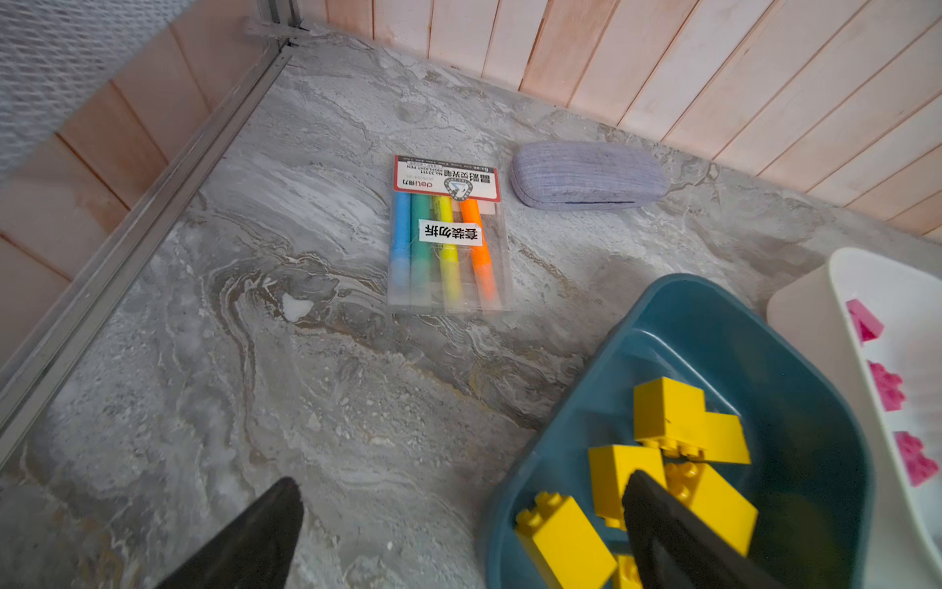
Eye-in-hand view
[request] With respect to the yellow brick seen at <567, 550>, does the grey case seen at <564, 174> appear down or up in the frame?
[reply] Up.
[request] Is the width of the grey case seen at <564, 174> too great for fingers that open to 40 mm? Answer yes or no.
[reply] Yes.
[request] quick depth q: does the grey case seen at <564, 174> need to go farther from the cam or closer to the cam to get to the yellow brick seen at <567, 550>?
[reply] Closer.
